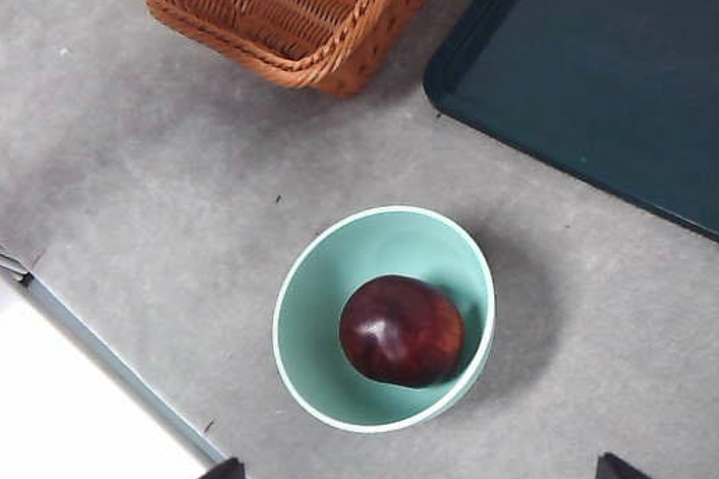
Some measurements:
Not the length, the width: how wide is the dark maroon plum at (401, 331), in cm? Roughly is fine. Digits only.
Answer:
6
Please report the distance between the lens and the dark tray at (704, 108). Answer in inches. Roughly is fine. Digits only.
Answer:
14
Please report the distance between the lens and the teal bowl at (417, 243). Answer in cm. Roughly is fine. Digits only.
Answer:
35
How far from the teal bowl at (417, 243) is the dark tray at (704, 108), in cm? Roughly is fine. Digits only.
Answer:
17
